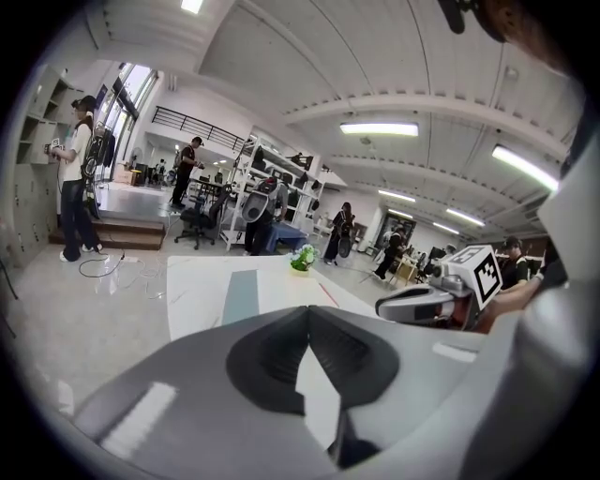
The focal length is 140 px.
I need to know which is nearer the camera, the surface at (424,303) or the surface at (286,265). Reply in plain English.
Answer:
The surface at (424,303) is the nearer one.
Depth of the surface at (423,188) from the viewer? A rough figure will do. Reply in plain English.
Answer:
That's 3.3 m.
Distance of the surface at (174,249) from the lens? A rough figure will do. Reply in plain English.
Answer:
Roughly 1.6 m from the viewpoint.
What's the camera's distance to the surface at (352,145)? A rough figure will do. Reply in plain English.
Answer:
I'd estimate 2.9 m.
Camera distance of the surface at (370,205)? A rough figure will do. Reply in plain English.
Answer:
Close to 5.2 m.
